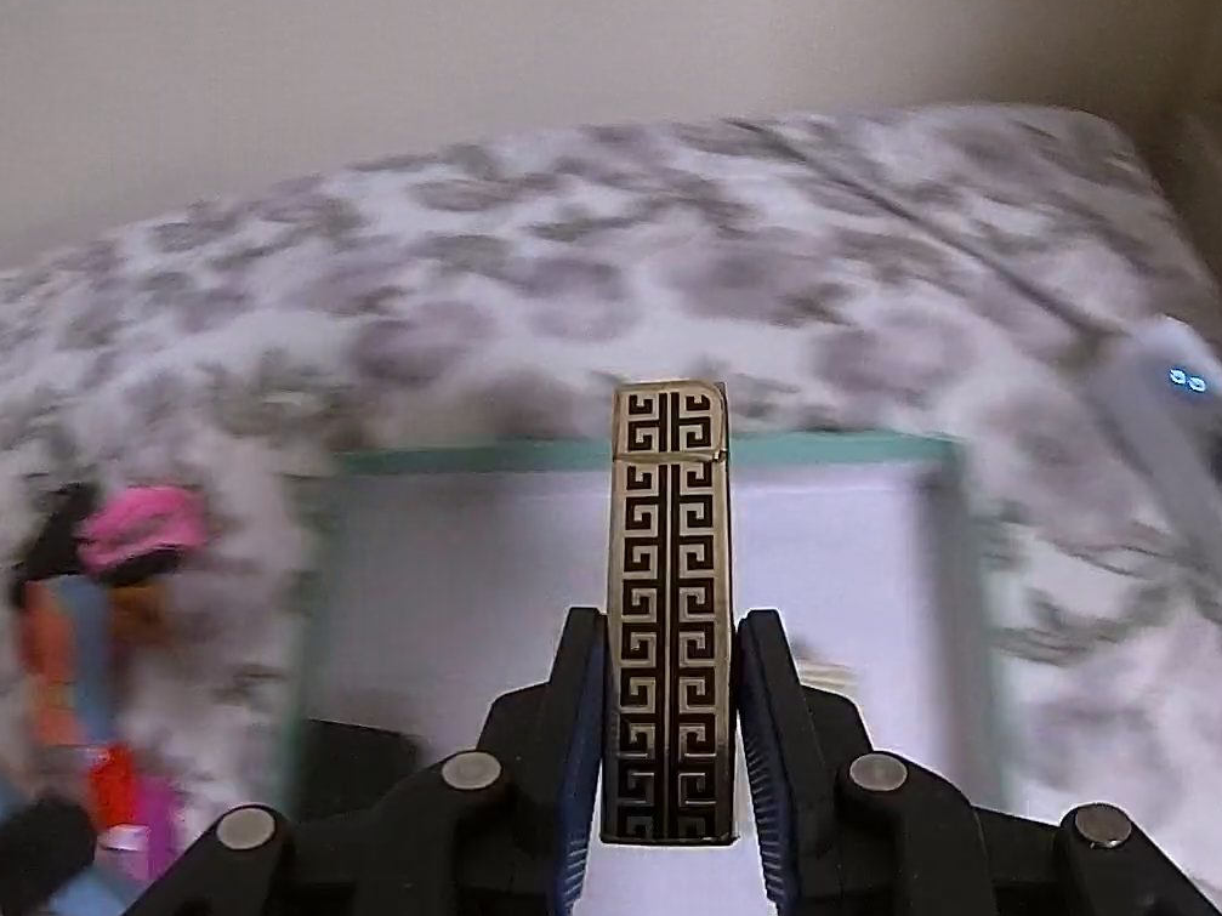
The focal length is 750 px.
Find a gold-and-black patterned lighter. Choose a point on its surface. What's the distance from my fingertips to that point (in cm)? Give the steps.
Where the fingertips would meet: pixel (669, 640), depth ≈ 12.9 cm
Gold-and-black patterned lighter: pixel (666, 754), depth ≈ 10.3 cm
Forward = object depth - fingertip depth = 10.3 - 12.9 = -2.6 cm
Right of the fingertips ≈ -0.1 cm
Down from the fingertips ≈ 1.0 cm
Straight-line distance = sqrt(forward^2 + right^2 + down^2) = sqrt((-2.6)^2 + (-0.1)^2 + 1.0^2) = 2.8 cm
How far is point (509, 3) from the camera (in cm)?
35.6
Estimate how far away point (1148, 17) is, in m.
0.344
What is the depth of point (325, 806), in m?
0.197
